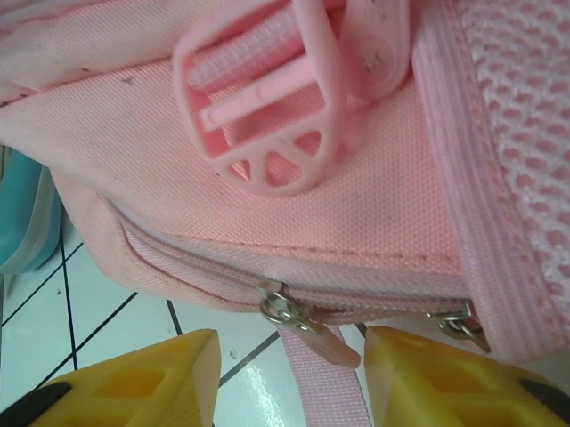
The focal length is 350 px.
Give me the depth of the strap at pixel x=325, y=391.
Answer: approximately 0.158 metres
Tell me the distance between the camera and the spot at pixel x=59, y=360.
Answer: approximately 0.282 metres
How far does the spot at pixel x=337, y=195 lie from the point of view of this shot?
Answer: approximately 0.070 metres
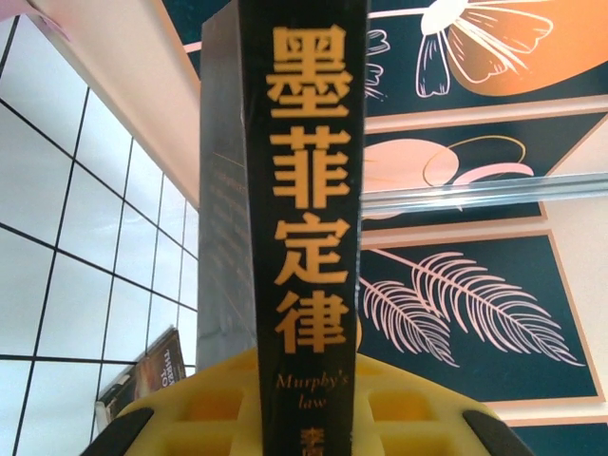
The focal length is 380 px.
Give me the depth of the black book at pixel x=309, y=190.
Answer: approximately 0.043 metres
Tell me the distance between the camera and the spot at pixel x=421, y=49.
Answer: approximately 0.462 metres
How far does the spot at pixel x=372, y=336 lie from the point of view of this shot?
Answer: approximately 0.749 metres
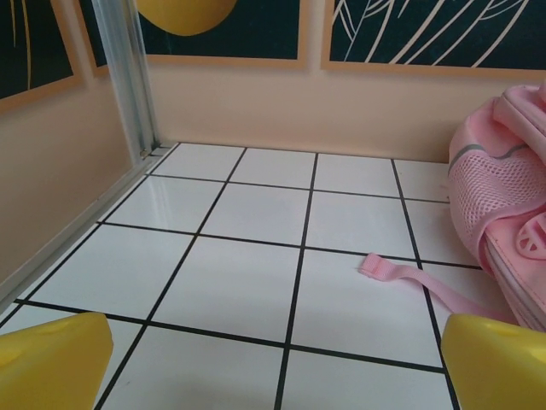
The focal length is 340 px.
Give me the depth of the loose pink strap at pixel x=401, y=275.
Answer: approximately 0.267 metres
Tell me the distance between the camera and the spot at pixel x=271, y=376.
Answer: approximately 0.203 metres
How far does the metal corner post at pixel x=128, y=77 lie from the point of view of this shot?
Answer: approximately 0.460 metres
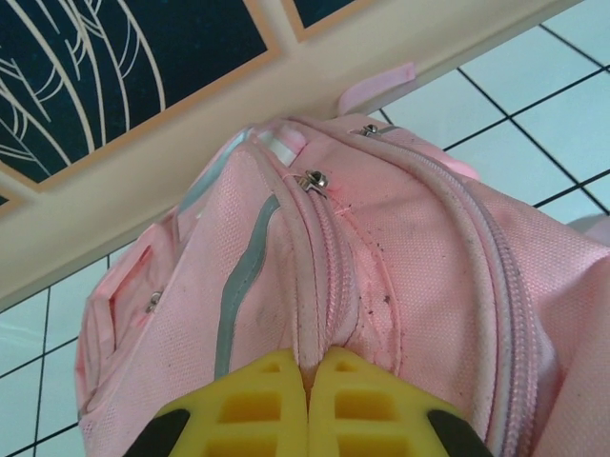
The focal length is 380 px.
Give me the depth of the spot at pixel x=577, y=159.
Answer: approximately 0.336 metres
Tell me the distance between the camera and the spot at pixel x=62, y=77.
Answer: approximately 0.355 metres
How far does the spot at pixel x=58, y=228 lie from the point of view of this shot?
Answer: approximately 0.485 metres
